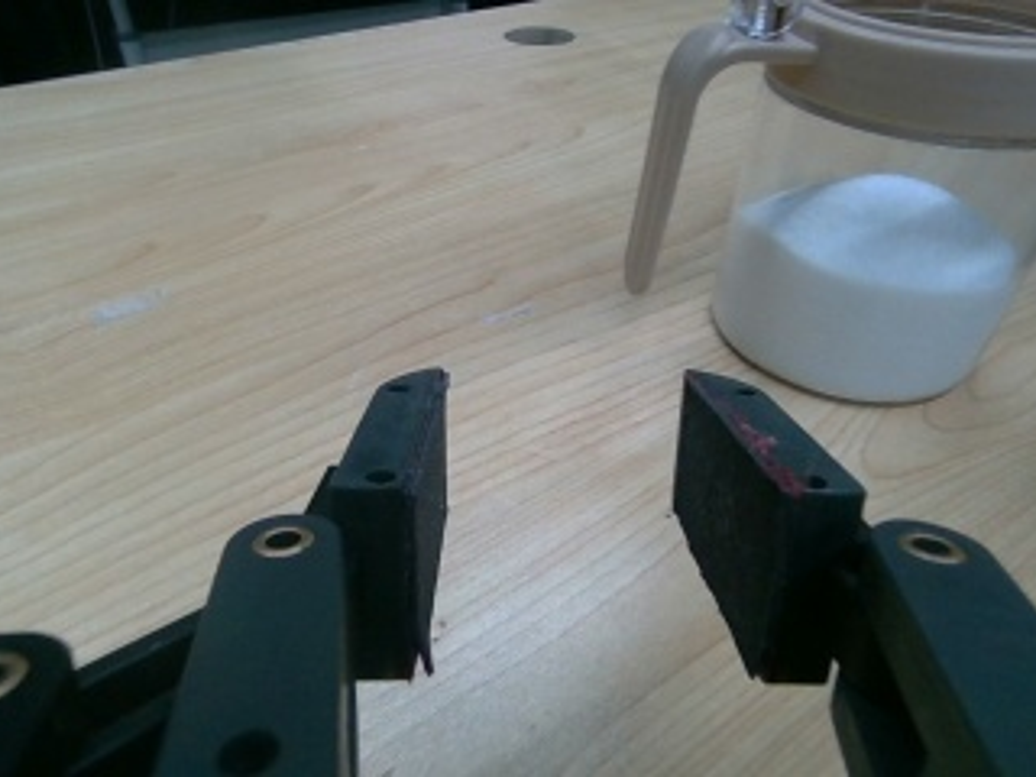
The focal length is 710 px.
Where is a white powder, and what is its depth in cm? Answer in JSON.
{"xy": [866, 289], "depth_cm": 17.8}
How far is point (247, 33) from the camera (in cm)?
149.9
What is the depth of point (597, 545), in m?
0.161
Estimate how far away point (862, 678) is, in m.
0.067
